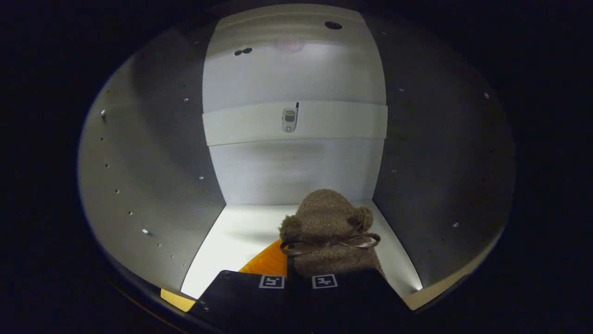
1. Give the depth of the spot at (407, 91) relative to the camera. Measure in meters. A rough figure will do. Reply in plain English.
The depth of the spot at (407, 91) is 0.15 meters.
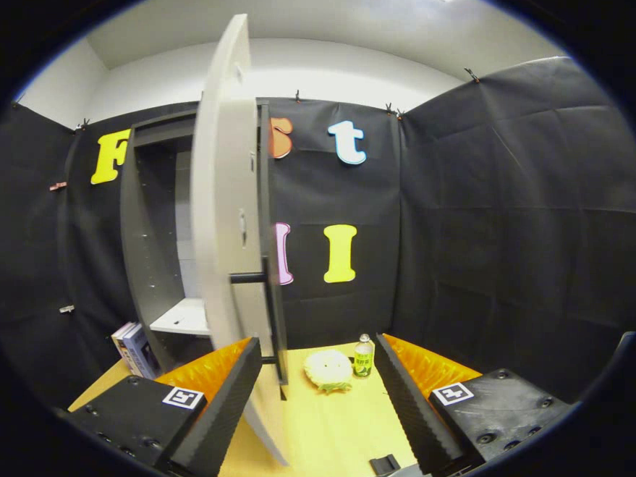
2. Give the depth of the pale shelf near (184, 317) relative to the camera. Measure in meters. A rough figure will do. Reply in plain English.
The depth of the pale shelf near (184, 317) is 0.57 meters.
